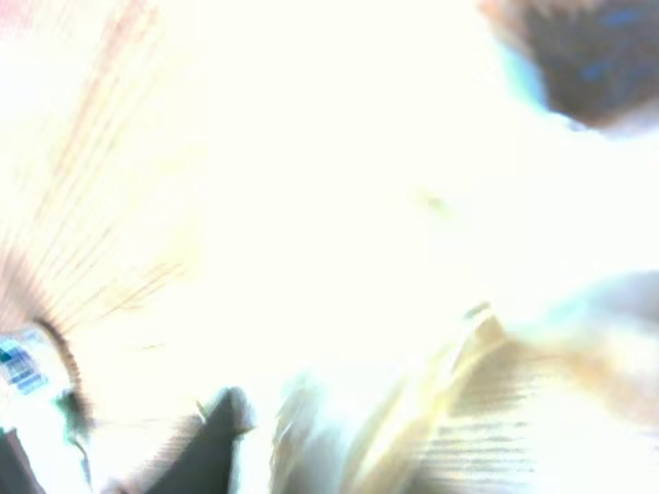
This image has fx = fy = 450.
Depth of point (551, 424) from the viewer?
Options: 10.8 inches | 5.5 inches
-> 5.5 inches
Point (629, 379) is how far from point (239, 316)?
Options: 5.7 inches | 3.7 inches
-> 5.7 inches
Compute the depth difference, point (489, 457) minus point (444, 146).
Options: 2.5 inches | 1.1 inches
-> 1.1 inches
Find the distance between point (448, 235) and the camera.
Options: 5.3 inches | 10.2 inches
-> 5.3 inches
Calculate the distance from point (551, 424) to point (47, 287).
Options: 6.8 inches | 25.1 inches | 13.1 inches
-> 13.1 inches
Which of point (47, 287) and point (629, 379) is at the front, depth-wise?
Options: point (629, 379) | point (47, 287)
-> point (629, 379)
